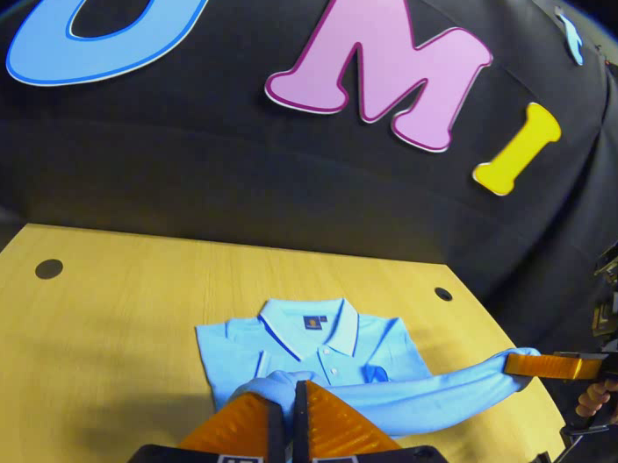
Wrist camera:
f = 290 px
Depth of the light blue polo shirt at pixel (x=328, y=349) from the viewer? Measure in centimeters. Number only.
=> 38.2
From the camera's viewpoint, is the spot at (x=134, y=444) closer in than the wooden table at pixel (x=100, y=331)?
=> yes
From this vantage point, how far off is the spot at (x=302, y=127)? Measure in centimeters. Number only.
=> 38.1
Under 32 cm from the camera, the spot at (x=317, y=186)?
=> no
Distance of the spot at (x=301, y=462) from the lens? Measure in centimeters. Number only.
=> 5.9
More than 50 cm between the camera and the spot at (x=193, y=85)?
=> no
